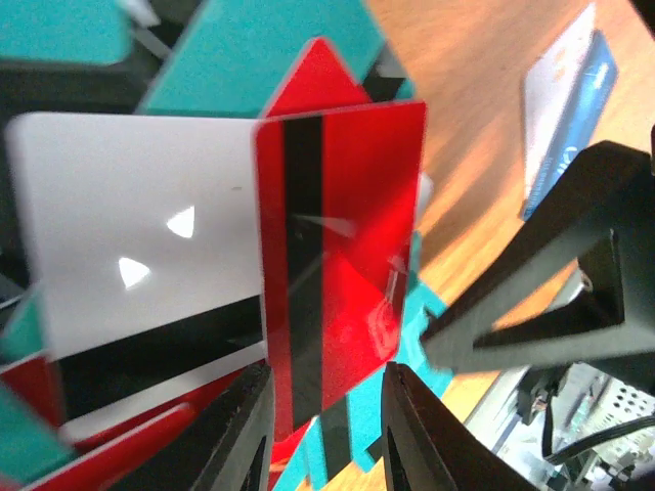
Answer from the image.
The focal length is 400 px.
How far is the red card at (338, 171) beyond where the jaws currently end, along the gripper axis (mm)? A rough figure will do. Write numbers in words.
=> sixteen millimetres
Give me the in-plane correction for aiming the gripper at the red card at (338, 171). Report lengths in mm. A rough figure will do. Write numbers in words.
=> right by two millimetres and up by forty-seven millimetres
